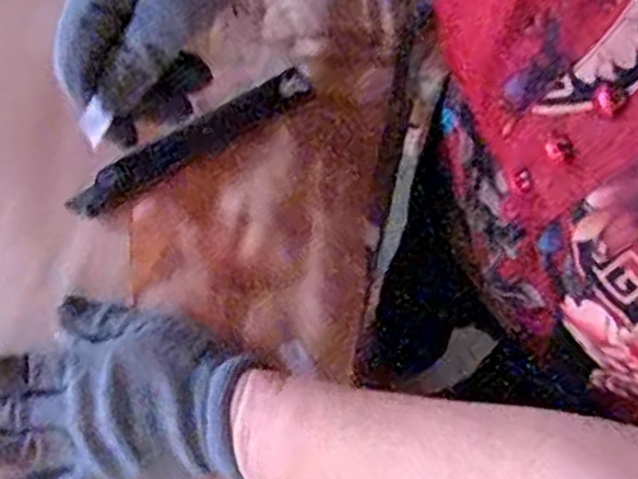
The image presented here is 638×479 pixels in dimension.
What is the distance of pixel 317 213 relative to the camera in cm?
47.4

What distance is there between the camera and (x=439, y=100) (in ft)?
1.717

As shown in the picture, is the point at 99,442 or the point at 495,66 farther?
the point at 99,442

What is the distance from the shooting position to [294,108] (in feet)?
1.572

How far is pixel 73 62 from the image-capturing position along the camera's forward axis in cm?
32.4

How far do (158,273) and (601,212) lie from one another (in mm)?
249

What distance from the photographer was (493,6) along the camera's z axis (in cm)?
30.4

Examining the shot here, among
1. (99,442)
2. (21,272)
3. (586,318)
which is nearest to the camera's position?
(586,318)

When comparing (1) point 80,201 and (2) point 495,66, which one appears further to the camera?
(1) point 80,201

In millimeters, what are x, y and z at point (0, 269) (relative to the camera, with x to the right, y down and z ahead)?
(-183, 16, 412)

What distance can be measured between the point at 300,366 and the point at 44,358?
14.6 centimetres

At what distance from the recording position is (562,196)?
28.3cm

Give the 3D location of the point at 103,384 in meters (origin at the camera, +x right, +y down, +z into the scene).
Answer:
(-0.113, 0.076, 0.378)

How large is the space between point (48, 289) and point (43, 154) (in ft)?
0.276

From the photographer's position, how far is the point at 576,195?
0.909ft

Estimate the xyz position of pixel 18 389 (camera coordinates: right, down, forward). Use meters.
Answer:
(-0.160, 0.080, 0.378)

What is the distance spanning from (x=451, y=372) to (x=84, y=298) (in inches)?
8.37

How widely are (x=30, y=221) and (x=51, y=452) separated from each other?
137mm

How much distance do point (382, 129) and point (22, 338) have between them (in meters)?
0.260

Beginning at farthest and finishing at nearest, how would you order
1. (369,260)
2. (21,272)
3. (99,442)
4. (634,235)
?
(369,260) > (21,272) > (99,442) > (634,235)

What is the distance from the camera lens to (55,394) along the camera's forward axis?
1.244ft

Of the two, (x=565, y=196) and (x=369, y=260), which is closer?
(x=565, y=196)

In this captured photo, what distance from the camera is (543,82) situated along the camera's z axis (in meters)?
0.284
